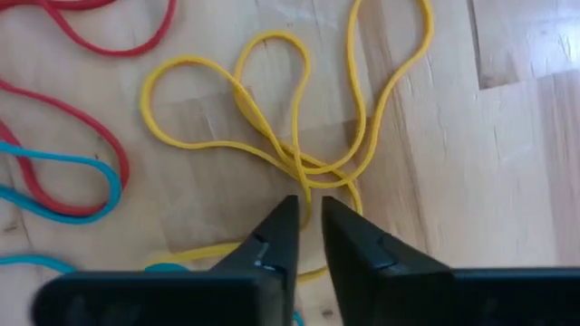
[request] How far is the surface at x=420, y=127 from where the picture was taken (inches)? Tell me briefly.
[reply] The depth of the surface at x=420, y=127 is 4.5 inches.
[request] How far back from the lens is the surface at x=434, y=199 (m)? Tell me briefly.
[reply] The camera is separated from the surface at x=434, y=199 by 0.117 metres.
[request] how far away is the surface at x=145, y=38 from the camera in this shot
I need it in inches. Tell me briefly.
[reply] From the viewpoint of this photo, the surface at x=145, y=38 is 4.0 inches away.
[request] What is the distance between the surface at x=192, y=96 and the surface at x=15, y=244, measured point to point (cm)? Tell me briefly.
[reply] Straight-line distance, the surface at x=192, y=96 to the surface at x=15, y=244: 8.1 centimetres.
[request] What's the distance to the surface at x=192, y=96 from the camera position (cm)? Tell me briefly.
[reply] Looking through the camera, the surface at x=192, y=96 is about 10.4 centimetres away.
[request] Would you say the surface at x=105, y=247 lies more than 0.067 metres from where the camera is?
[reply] Yes
